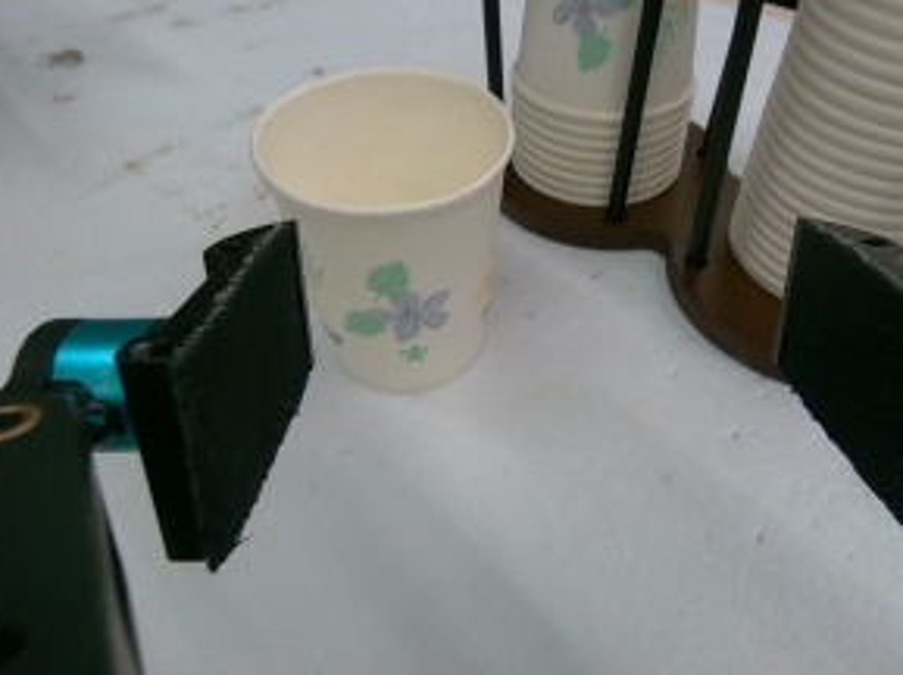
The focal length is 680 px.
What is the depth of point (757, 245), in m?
0.228
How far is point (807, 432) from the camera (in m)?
0.204
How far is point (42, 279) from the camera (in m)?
0.260
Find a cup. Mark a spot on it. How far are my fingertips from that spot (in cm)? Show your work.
Where the fingertips would meet: pixel (543, 338), depth ≈ 11.2 cm
Cup: pixel (382, 148), depth ≈ 21.6 cm
Forward = object depth - fingertip depth = 21.6 - 11.2 = 10.4 cm
Right of the fingertips ≈ -4.3 cm
Down from the fingertips ≈ -5.4 cm
Distance = sqrt(forward^2 + right^2 + down^2) = sqrt(10.4^2 + (-4.3)^2 + (-5.4)^2) = 12.5 cm
